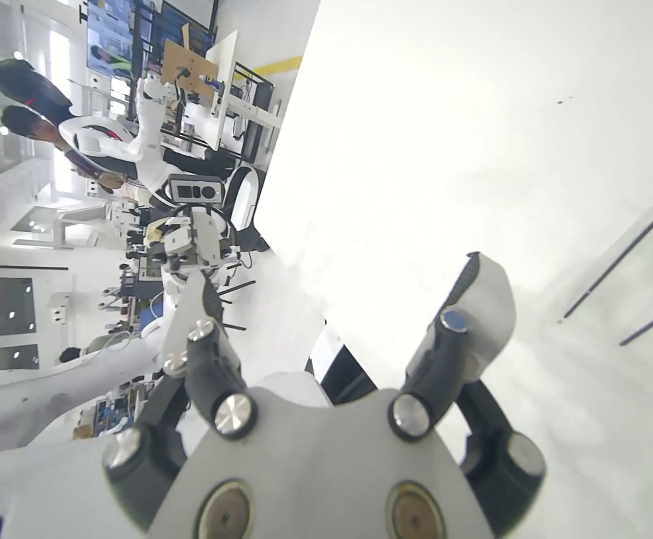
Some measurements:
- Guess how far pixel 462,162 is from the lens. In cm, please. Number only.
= 26.0
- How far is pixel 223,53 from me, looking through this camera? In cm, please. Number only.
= 131.8
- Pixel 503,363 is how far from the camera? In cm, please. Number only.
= 21.9
